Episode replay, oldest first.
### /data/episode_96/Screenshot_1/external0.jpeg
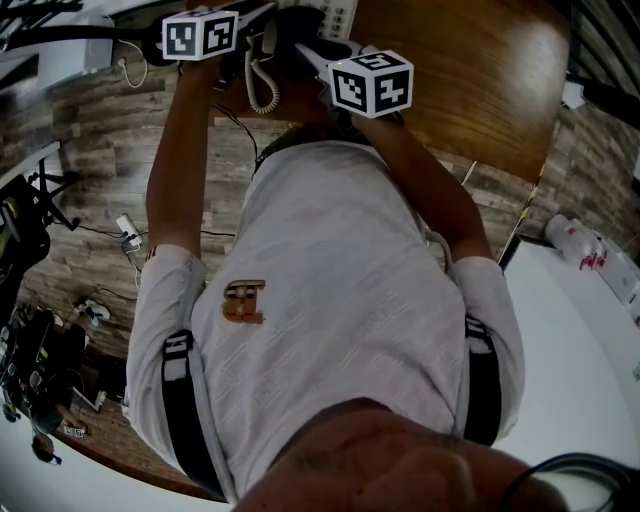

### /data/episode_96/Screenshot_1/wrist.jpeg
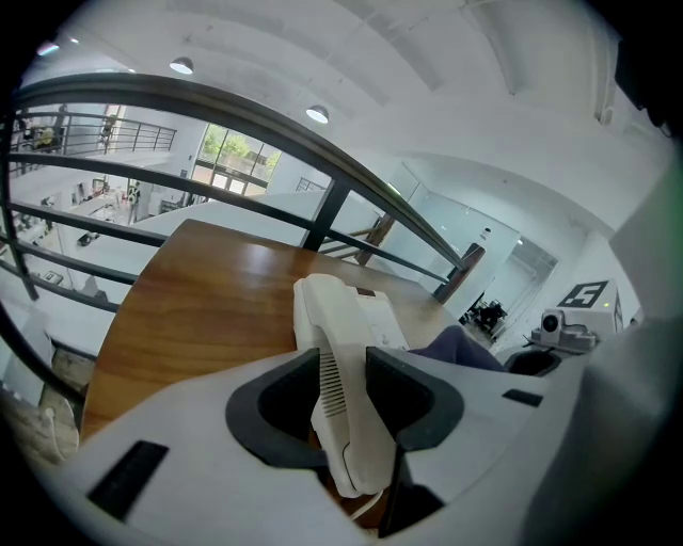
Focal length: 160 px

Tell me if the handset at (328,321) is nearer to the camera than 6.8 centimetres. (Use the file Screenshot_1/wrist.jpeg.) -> No
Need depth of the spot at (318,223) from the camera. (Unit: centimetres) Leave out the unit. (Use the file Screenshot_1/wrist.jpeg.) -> 50.3
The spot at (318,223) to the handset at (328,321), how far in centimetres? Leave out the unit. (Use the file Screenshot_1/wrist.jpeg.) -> 42.8
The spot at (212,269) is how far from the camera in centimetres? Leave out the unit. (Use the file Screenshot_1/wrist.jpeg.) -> 21.6
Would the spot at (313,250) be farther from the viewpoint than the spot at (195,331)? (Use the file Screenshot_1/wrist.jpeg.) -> Yes
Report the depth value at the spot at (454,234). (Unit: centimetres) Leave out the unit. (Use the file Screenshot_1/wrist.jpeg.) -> 404.8
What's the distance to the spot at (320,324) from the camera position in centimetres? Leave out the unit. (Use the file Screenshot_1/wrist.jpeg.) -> 13.7
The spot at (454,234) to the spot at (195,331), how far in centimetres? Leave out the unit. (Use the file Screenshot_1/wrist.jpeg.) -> 529.8
